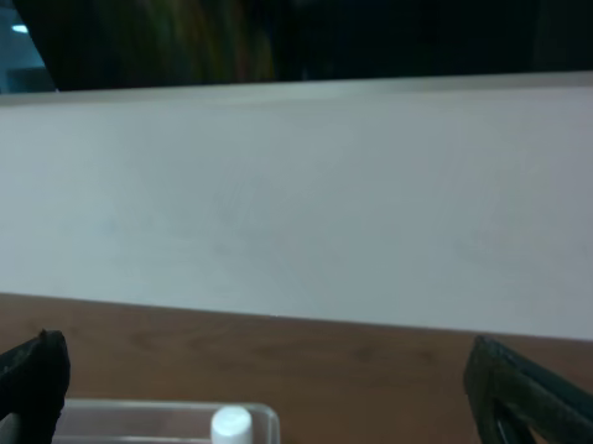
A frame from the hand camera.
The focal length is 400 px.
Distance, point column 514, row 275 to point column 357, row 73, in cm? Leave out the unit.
38

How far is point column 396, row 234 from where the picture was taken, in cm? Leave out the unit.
61

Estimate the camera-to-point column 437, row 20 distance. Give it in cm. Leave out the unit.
58

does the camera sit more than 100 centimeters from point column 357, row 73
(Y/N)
N

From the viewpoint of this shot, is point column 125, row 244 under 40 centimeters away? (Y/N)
N

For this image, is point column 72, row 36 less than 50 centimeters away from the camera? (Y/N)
N

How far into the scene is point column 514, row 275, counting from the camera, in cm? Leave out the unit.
61

